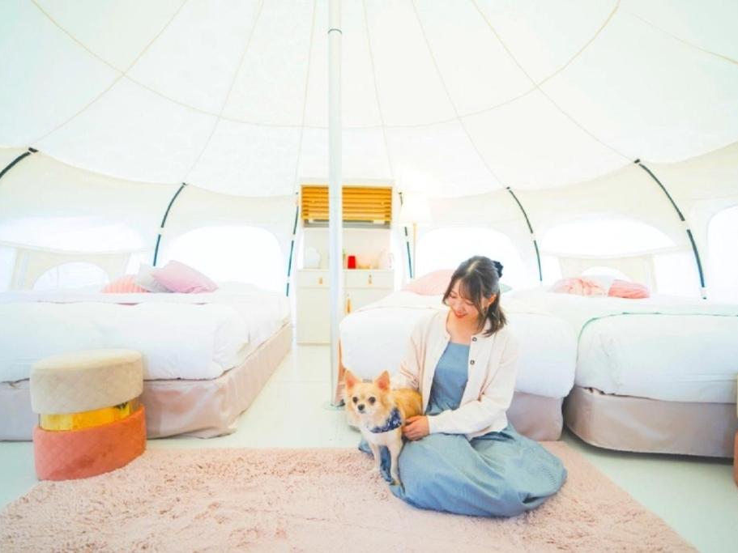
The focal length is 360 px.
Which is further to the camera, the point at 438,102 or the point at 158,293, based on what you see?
the point at 438,102

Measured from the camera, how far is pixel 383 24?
410 centimetres

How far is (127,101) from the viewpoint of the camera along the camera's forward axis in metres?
4.30

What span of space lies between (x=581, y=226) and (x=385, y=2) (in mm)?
3959

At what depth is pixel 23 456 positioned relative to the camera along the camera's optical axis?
5.53 feet

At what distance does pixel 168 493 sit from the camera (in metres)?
1.38

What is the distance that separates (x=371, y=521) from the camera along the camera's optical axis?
47.9 inches

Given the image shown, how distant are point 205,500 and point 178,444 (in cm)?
61

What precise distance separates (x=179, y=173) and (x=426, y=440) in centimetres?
542

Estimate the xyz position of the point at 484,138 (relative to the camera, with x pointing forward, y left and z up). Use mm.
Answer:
(4943, -1577, 1883)

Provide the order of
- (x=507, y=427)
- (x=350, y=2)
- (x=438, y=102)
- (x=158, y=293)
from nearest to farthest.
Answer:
(x=507, y=427)
(x=158, y=293)
(x=350, y=2)
(x=438, y=102)

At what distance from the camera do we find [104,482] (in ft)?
4.72

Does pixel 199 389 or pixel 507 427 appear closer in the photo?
pixel 507 427

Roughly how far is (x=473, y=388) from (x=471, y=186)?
4762mm

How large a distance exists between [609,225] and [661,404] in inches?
167

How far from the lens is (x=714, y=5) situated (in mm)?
2740

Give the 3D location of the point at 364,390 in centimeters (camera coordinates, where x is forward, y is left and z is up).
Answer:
(128, 1, -40)

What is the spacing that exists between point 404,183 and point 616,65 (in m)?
2.95

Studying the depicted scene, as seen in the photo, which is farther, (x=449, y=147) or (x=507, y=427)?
(x=449, y=147)

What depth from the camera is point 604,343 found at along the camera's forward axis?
168 cm

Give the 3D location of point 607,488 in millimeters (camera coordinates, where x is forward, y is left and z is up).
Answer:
(1400, -930, -824)

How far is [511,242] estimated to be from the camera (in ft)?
19.0

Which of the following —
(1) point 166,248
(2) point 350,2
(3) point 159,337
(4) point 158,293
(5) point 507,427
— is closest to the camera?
(5) point 507,427
